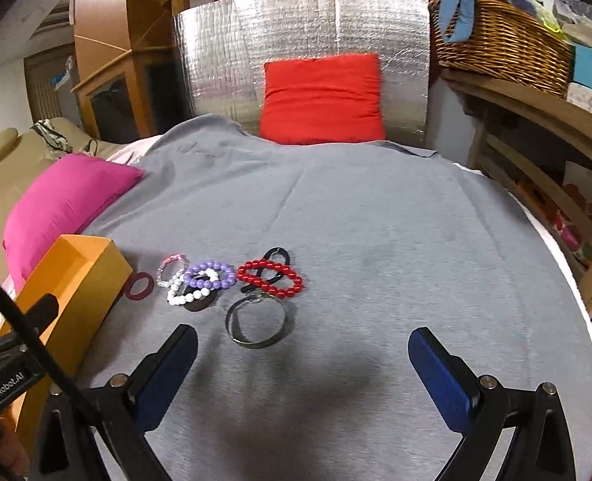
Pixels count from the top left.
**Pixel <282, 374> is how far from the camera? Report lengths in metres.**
0.198 m

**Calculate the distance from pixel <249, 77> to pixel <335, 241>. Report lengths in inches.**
34.6 in

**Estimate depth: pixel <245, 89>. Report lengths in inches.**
35.2 in

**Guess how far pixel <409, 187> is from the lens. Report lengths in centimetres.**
43.3 cm

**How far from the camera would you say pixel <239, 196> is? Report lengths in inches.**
17.7 in

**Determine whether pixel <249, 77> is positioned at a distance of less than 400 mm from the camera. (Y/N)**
N

